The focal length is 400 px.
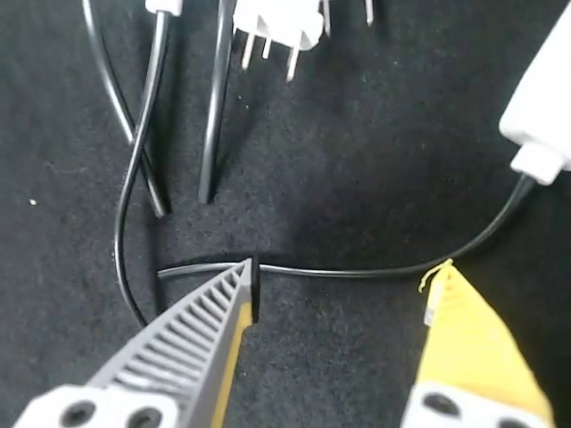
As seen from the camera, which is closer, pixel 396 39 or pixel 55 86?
pixel 396 39

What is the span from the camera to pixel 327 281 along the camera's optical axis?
14.1 centimetres

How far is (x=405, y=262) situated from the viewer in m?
0.14

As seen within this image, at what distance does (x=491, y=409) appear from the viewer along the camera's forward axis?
78mm

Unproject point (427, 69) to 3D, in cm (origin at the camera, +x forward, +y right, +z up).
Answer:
(12.9, 4.8, 4.4)

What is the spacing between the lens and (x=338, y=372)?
14.4 centimetres

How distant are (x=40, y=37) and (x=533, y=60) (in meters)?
0.17

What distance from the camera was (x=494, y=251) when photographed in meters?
0.13

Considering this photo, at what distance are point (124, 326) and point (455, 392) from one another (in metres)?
0.12

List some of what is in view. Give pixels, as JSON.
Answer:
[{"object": "thin black cable", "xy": [358, 274]}]

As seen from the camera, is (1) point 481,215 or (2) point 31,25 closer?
(1) point 481,215

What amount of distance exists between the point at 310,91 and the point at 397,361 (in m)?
0.10

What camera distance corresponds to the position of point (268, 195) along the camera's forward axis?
143 mm

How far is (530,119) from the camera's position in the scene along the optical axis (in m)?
0.11

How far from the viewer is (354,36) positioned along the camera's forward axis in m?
0.13

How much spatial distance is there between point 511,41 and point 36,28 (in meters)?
0.17

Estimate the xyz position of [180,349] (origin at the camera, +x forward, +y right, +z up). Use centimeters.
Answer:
(9.1, -2.1, -3.1)
